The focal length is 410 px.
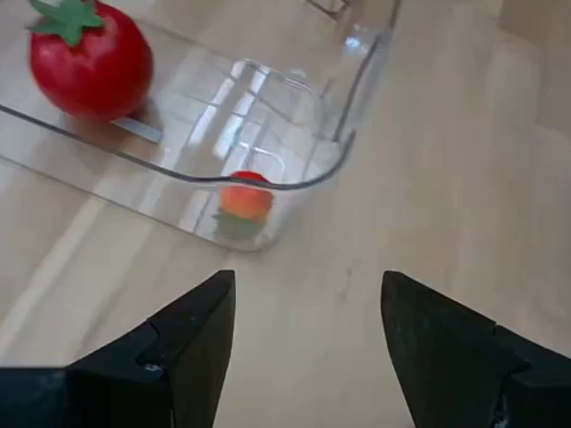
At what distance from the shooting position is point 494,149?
1.072 ft

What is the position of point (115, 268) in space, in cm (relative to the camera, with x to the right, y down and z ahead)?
(-10.0, 3.2, 23.6)

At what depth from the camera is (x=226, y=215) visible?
0.859 feet

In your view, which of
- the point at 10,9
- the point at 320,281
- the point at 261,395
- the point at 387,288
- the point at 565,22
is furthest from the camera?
the point at 565,22

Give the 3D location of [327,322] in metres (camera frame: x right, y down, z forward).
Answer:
(0.025, 0.065, 0.245)

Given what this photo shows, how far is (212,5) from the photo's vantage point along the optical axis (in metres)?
0.34

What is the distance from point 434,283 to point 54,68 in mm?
259

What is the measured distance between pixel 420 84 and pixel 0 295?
1.091 ft

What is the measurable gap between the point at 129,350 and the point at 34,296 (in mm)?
198

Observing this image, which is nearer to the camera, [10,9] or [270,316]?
[270,316]

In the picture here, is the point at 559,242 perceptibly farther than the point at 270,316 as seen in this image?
Yes

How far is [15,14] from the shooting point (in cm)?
29.7

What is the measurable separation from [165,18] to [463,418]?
34.1 centimetres

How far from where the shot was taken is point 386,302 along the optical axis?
0.10 metres

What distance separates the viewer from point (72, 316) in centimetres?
22.1

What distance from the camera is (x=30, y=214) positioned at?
0.786 ft

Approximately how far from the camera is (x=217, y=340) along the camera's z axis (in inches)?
3.18

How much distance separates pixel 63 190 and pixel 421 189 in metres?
0.24

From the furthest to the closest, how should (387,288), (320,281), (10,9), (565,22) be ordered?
(565,22) → (10,9) → (320,281) → (387,288)

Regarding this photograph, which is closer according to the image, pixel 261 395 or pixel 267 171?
pixel 261 395

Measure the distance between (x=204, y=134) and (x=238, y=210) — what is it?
0.250ft

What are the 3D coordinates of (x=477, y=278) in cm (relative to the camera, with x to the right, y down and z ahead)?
(12.8, 4.4, 27.5)

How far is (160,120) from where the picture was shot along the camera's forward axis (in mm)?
283
